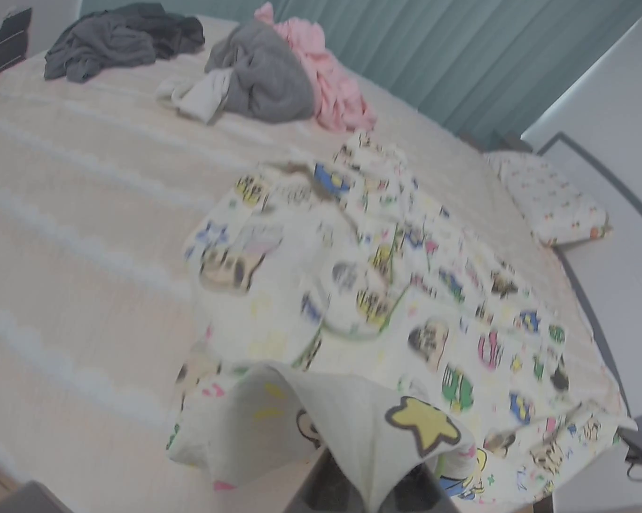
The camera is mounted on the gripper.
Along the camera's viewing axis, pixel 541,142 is 105.1 centimeters out.
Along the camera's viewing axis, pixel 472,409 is 16.0 centimeters out.
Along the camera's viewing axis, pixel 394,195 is 32.1 centimeters out.
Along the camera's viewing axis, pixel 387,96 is 92.6 centimeters out.
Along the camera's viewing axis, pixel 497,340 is 24.2 centimeters out.
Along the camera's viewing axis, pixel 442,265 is 29.3 centimeters out.
